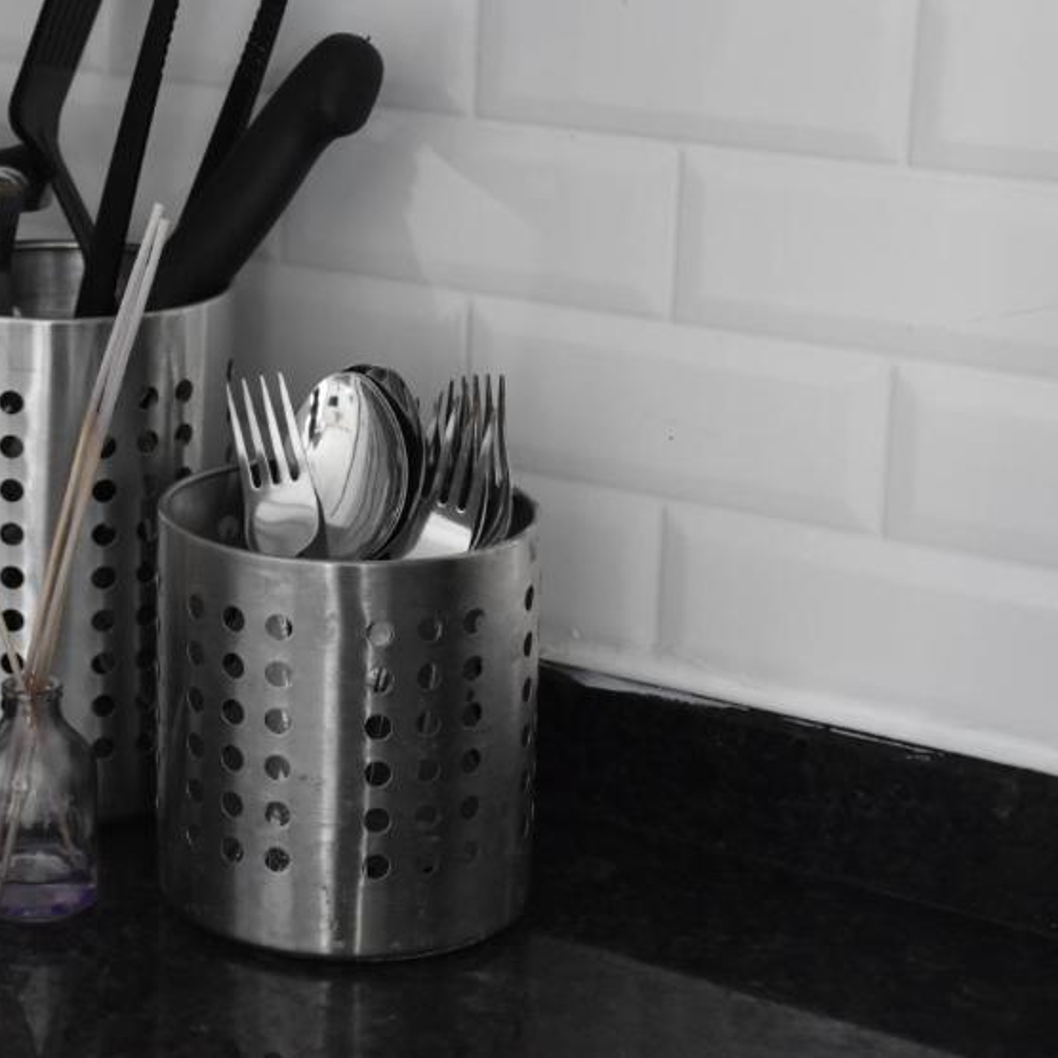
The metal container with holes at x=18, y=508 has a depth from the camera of 1.26 m.
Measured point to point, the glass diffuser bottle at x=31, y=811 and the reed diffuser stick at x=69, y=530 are 0.09 m apart.
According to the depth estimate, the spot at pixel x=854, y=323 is 1.22 m from the camera.
